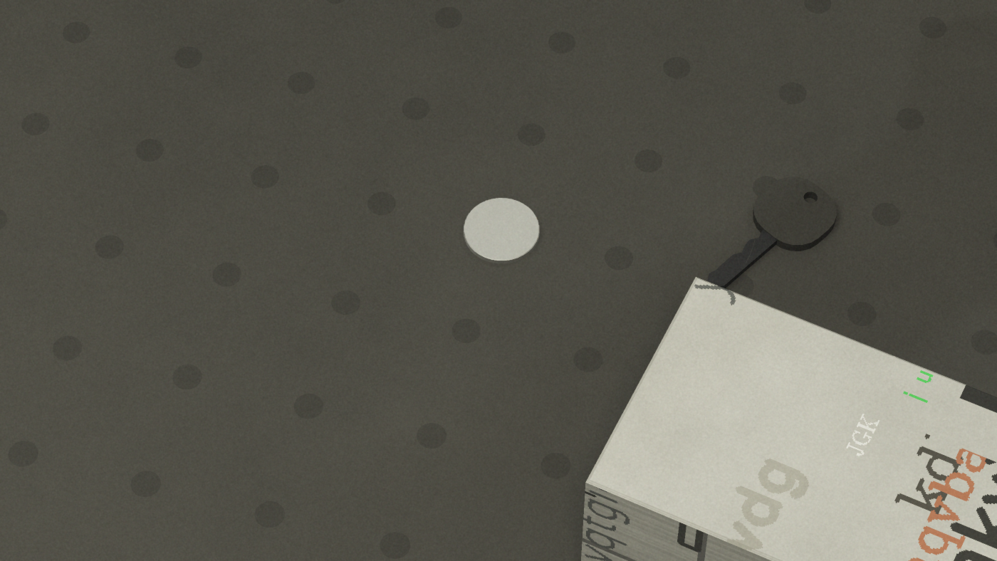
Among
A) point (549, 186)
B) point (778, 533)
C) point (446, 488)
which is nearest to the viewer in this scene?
point (778, 533)

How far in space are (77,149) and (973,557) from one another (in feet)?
0.985

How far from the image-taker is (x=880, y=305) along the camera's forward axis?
33.56 inches

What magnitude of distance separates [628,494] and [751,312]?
0.062 metres

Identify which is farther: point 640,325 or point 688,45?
point 688,45

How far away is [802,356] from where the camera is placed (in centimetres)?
76.3

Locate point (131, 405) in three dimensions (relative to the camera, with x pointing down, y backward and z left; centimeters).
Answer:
(3.4, -83.3, 10.1)

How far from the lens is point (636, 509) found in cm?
74.2

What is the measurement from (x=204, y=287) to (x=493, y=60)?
11.5cm

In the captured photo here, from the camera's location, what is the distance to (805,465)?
74.5cm

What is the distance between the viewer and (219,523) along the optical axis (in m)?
0.813

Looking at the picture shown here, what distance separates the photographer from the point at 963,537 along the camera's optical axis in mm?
734

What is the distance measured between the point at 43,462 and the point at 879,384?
0.230m

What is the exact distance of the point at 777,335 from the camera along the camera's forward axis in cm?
76.6

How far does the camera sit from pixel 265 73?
2.941 feet

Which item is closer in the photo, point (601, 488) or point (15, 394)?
point (601, 488)

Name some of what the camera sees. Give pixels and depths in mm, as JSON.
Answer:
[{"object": "coin", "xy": [501, 231], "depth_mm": 863}]

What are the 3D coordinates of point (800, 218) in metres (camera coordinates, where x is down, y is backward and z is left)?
(-0.018, -0.865, -0.087)
